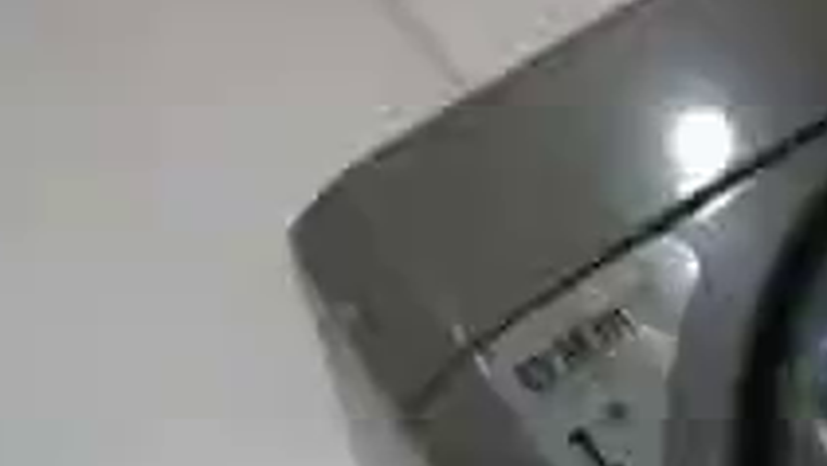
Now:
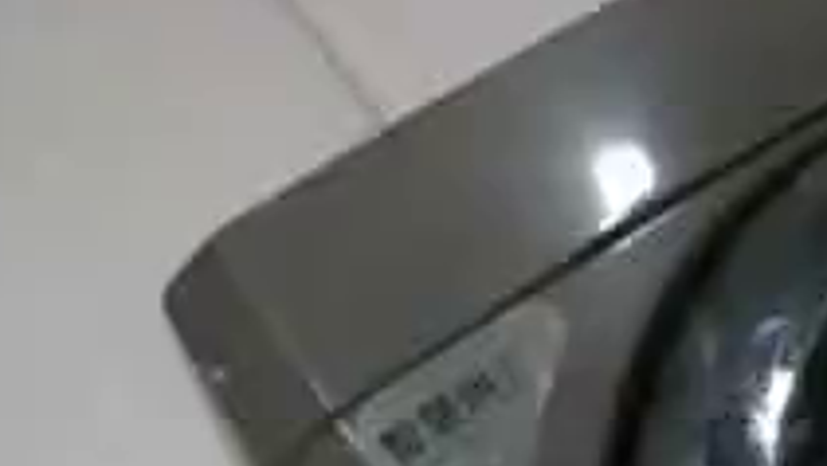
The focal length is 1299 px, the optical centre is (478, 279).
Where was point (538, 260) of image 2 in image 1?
[663, 198]
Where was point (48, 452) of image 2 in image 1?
[142, 417]
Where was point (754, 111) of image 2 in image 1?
out of view
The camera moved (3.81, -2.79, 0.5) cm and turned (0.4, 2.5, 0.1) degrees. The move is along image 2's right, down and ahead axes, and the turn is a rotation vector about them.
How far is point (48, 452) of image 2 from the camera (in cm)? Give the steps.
In image 1: (142, 417)
Lens distortion: small
Without the rotation = (142, 417) rotated by (-0.4, -2.5, -0.1) degrees = (81, 429)
Disparity in x = 81 - 48 = 33 px
Pixels from centre = 81 - 478 = -397 px
Depth = (focal length · move right - pixels from centre · move ahead) / disparity = (1299 · 3.81 - (-397) · 0.5) / 33 = (4949.19 - (-198.5)) / 33 = 5147.69 / 33 = 156.0 cm
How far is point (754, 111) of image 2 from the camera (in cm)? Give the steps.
In image 1: out of view, so can't triangulate
Estimated depth ≈ 73.3 cm
